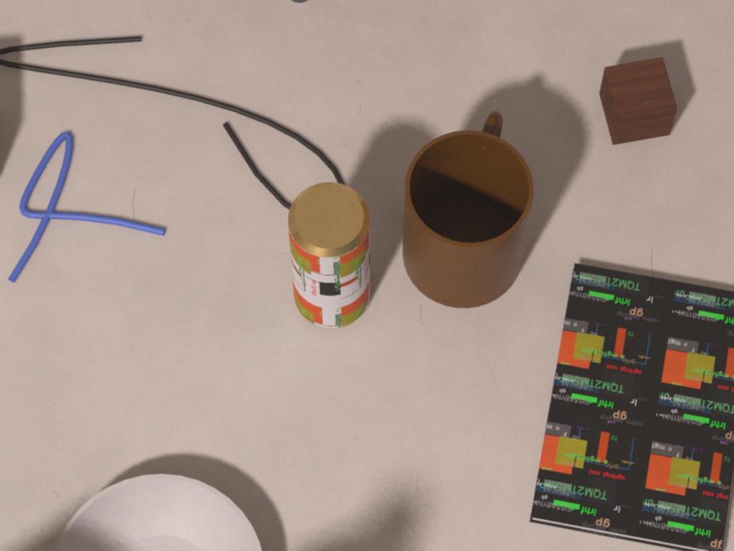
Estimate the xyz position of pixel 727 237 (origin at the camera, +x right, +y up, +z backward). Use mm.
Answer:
(255, 27, -1548)

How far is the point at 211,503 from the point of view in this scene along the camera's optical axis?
1444mm

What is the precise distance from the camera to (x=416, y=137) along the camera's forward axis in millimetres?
1579

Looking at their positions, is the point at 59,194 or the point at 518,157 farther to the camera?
the point at 59,194

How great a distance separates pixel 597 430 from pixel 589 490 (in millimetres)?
43

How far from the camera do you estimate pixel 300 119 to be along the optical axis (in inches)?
62.37

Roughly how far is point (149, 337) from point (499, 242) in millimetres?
261

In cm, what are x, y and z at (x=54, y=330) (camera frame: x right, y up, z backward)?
(-21.7, -3.8, -152.1)

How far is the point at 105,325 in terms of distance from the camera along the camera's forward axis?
59.94 inches

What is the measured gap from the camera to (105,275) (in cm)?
153.7

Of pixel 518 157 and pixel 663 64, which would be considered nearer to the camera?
pixel 518 157

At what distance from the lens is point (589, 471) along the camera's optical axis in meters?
1.469

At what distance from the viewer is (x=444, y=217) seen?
155.0 cm

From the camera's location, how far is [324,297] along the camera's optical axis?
1.465 metres

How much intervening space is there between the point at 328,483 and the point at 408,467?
0.055m

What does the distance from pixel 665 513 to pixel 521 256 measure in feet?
0.660

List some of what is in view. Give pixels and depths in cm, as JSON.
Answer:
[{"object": "block", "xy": [637, 100], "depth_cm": 154.2}]
